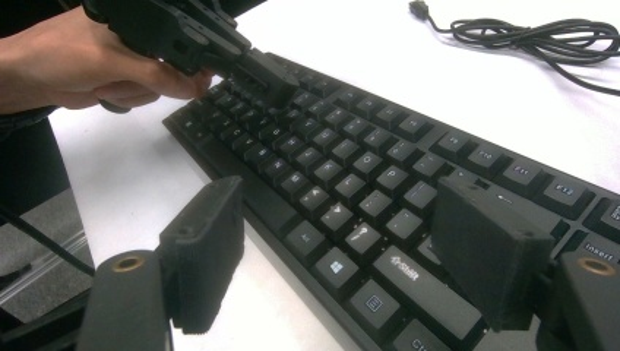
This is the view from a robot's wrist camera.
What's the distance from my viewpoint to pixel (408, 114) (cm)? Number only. 20.7
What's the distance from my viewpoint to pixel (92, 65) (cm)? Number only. 20.2
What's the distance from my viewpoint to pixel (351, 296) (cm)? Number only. 14.2
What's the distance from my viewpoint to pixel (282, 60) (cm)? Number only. 30.0
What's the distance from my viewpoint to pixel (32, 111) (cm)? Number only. 24.8
